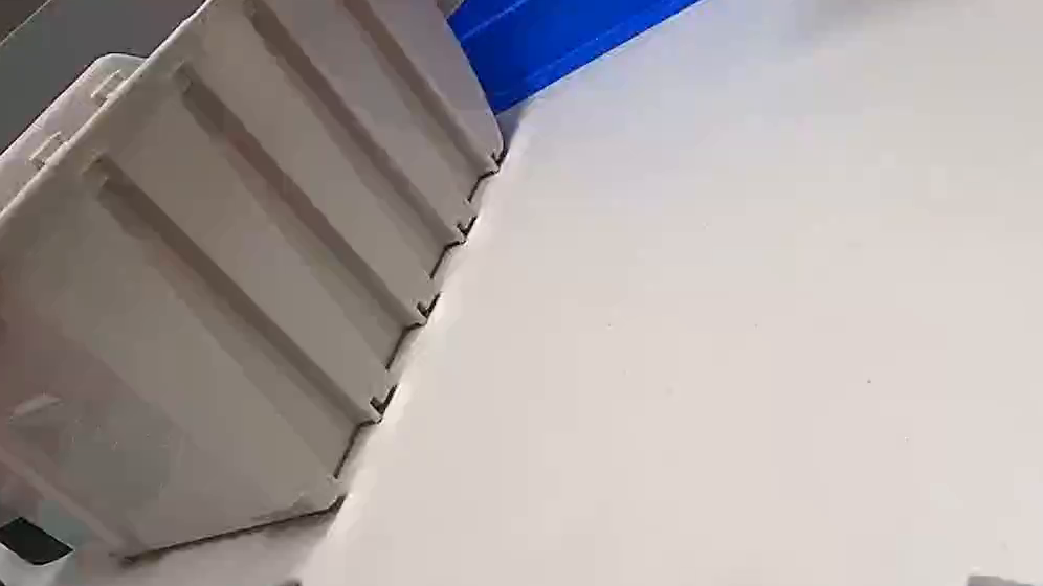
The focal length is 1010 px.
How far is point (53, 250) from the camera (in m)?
0.242
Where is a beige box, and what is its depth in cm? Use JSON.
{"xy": [189, 279], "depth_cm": 27.8}
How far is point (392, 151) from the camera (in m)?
0.360
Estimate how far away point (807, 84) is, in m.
0.320
